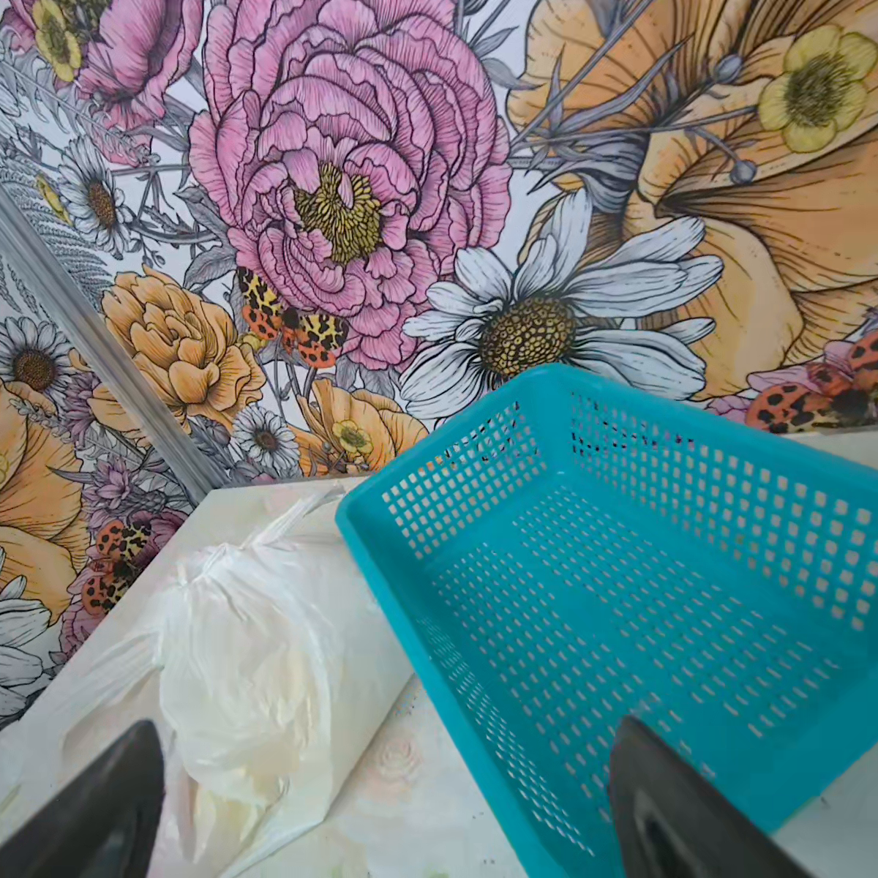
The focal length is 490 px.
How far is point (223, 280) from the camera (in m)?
0.623
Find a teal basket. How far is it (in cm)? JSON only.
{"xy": [615, 556], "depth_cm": 41.8}
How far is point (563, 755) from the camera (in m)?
0.324
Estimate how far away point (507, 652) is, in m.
0.396
